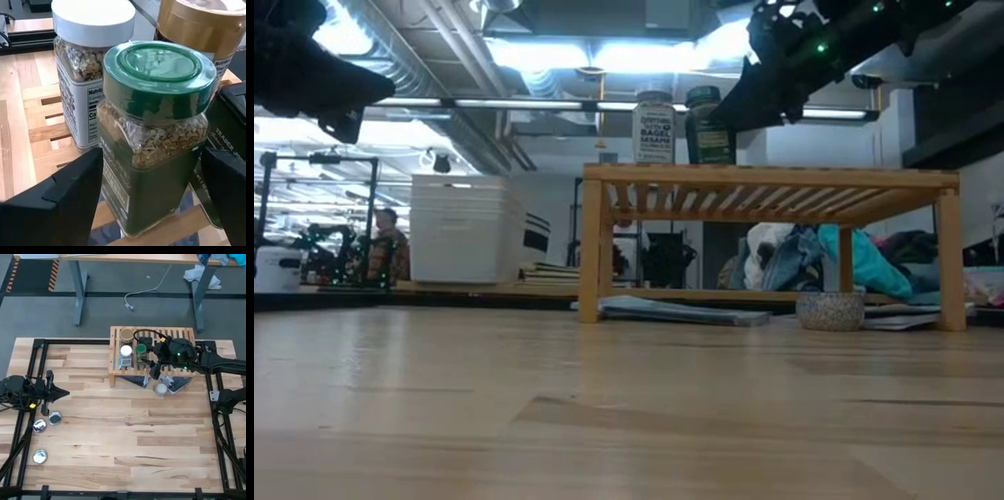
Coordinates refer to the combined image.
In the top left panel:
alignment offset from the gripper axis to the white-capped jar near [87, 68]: left 3.4 cm, up 4.0 cm
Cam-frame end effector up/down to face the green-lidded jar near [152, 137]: up
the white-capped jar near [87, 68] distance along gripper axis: 2.7 cm
